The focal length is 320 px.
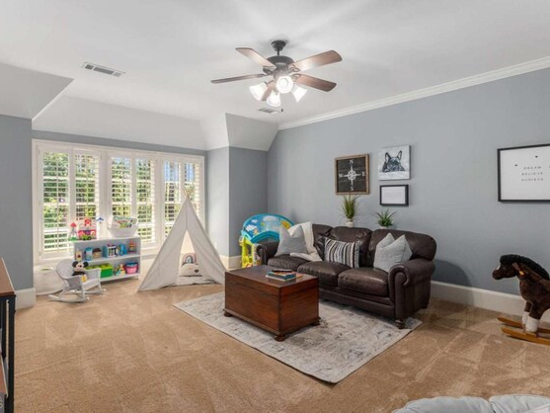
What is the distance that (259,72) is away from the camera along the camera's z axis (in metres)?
3.84

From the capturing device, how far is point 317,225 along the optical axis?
5.21 meters

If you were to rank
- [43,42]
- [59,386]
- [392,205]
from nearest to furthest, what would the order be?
[59,386]
[43,42]
[392,205]

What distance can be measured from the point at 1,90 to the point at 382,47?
419cm

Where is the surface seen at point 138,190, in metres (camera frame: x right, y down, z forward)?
(-2.48, -0.30, 5.73)

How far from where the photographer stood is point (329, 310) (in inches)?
155

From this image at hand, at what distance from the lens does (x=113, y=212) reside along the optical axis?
5417 mm

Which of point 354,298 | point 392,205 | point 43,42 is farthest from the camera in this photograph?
point 392,205

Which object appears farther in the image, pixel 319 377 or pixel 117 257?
pixel 117 257

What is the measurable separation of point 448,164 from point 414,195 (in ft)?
1.94

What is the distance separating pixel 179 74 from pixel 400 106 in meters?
3.12

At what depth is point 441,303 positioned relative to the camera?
4.26 m

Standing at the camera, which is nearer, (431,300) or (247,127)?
(431,300)

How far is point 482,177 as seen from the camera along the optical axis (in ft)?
13.5

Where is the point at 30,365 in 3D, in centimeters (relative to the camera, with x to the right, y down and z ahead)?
(-202, 130, 255)

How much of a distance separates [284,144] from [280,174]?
0.59m

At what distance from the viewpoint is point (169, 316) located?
3698 mm

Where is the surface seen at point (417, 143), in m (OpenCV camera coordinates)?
(1.99, -0.88, 4.65)

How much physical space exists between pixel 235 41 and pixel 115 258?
3912 millimetres

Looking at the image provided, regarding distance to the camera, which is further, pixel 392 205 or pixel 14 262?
pixel 392 205

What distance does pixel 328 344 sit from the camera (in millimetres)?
3063

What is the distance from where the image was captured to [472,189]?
13.7ft

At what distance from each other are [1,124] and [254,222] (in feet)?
12.8
